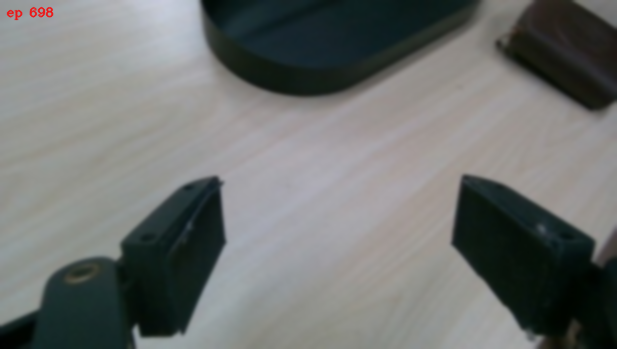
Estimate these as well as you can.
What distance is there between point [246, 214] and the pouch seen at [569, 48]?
29.1 cm
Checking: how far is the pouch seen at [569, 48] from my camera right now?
25.8 cm
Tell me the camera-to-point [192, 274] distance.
7.7 cm
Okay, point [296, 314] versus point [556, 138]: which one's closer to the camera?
Point [296, 314]
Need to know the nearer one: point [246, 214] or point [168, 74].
Point [246, 214]
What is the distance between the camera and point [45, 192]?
17.3 cm
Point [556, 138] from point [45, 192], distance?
35.8 cm
